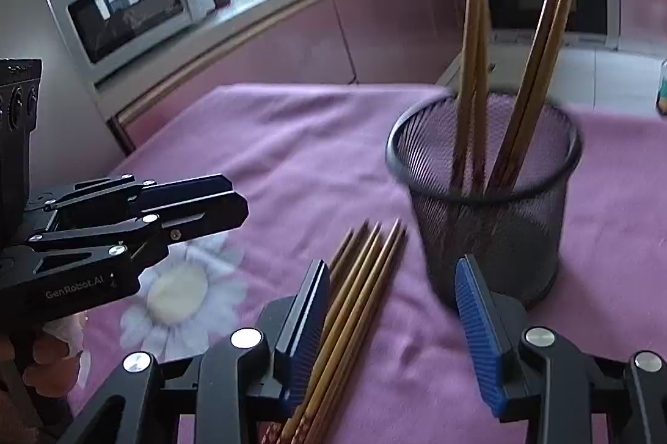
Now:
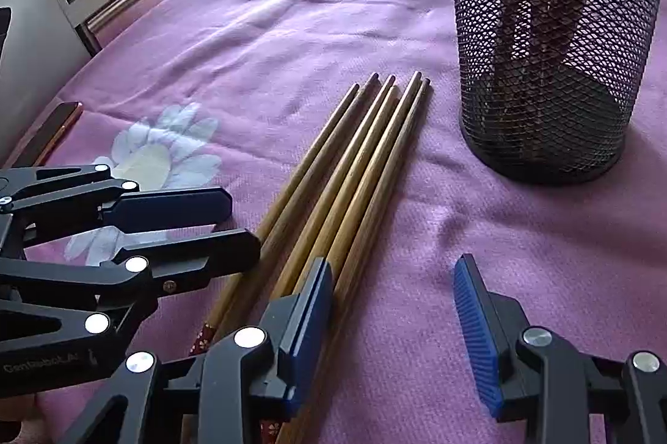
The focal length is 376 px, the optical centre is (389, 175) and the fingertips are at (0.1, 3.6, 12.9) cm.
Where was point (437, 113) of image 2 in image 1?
[409, 259]
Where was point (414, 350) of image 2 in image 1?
[378, 432]
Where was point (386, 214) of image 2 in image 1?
[365, 340]
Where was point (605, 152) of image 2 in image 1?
[536, 289]
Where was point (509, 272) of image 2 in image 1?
[447, 385]
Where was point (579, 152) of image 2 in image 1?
[515, 289]
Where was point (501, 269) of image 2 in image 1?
[441, 382]
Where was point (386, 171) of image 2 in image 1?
[368, 305]
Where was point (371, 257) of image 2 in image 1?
[351, 372]
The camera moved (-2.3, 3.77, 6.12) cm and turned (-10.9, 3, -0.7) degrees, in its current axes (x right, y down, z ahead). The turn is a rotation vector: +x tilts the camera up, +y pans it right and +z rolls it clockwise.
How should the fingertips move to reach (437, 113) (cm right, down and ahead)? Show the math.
In image 1: (409, 259)
Lens distortion: small
With the camera's turn undone = (409, 259) rotated by (10.9, -3, 0.7) degrees = (388, 186)
Disparity in y = 186 - 113 = 73 px
Pixels from centre = 186 - 175 = 11 px
Depth = (focal length × move down - pixels from centre × move ahead) / disparity = (376 × 3.77 - 11 × 6.12) / 73 = (1417.52 - 67.32) / 73 = 1350.2 / 73 = 18.5 cm
Right of the camera = (x - centre x) × depth / focal length = (437 - 389) × 18.5 / 376 = 2.4 cm
Down from the camera = (y - centre y) × depth / focal length = (113 - 175) × 18.5 / 376 = -3.1 cm
Offset = (right, down, depth) - fingertips = (2.4, -3.1, 18.5) - (0.1, 3.6, 12.9) = (2.3, -6.7, 5.6) cm
Between the fingers? no
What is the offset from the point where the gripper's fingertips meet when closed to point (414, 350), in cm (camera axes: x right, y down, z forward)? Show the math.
In image 1: (378, 432)
Lens distortion: too large to triangulate
Estimated depth ≈ 11.1 cm
Right of the camera ≈ 0.8 cm
Down from the camera ≈ 5.6 cm
Offset = (right, down, depth) - fingertips = (0.8, 5.6, 11.1) - (0.1, 3.6, 12.9) = (0.7, 2.0, -1.8) cm
Between the fingers? maybe
